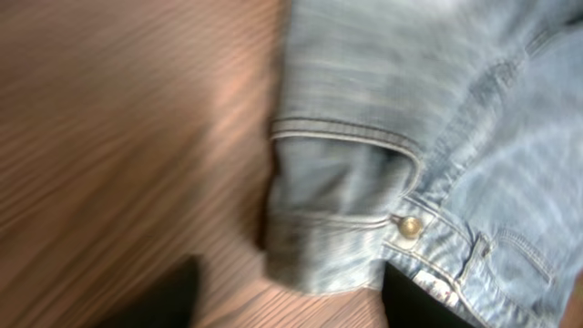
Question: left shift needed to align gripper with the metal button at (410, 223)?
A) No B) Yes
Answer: A)

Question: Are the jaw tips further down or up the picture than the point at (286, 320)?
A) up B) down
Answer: A)

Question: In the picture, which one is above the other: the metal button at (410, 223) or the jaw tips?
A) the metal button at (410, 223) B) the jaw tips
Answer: A)

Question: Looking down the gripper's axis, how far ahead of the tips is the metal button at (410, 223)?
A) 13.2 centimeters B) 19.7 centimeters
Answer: A)

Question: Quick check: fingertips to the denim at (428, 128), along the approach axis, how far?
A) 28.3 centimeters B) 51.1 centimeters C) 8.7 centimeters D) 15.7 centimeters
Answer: D)

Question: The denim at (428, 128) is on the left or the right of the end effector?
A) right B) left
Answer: A)

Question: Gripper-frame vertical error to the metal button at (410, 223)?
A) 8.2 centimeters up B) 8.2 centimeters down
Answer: B)

